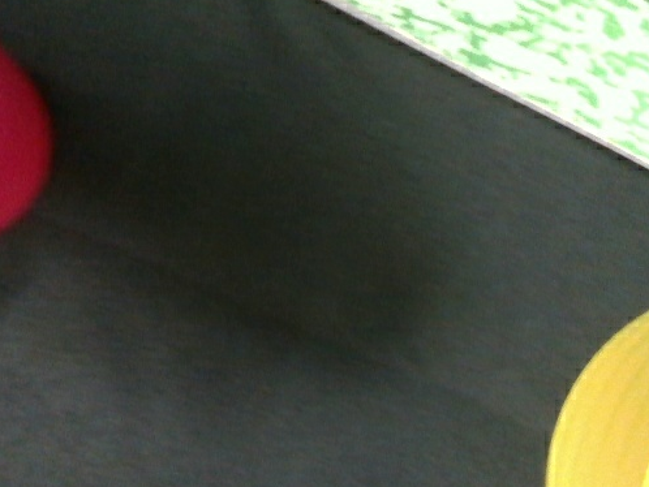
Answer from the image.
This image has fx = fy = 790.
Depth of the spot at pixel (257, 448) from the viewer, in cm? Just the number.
21.8
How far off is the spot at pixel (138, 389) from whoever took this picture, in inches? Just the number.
8.6
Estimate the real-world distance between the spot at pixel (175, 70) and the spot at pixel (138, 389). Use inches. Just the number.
3.5
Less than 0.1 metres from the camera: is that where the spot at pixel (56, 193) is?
no
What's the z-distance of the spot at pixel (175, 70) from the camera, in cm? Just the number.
21.5
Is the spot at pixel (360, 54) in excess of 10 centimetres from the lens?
yes
